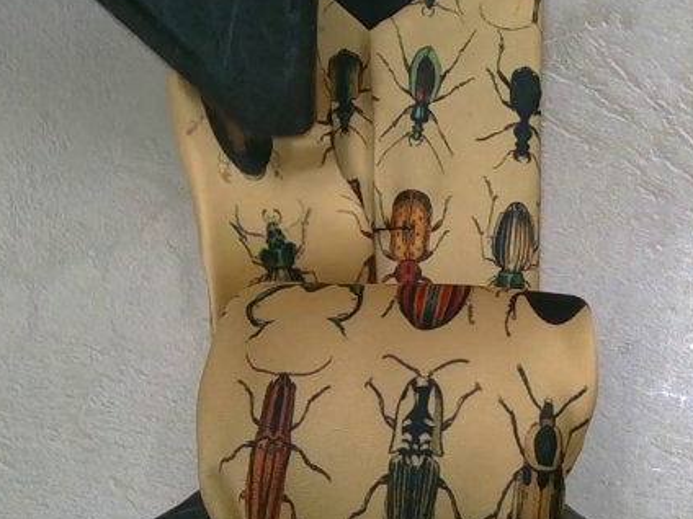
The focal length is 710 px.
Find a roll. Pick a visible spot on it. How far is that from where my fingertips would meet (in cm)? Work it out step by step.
Where the fingertips would meet: at (387, 463), depth: about 14.8 cm
Roll: at (399, 475), depth: about 9.6 cm
Forward = object depth - fingertip depth = 9.6 - 14.8 = -5.2 cm
Right of the fingertips: about 0.4 cm
Down from the fingertips: about -0.7 cm
Distance = sqrt(forward^2 + right^2 + down^2) = sqrt((-5.2)^2 + 0.4^2 + (-0.7)^2) = 5.3 cm
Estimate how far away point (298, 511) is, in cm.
9.6
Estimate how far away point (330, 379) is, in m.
0.101
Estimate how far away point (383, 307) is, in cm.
10.8
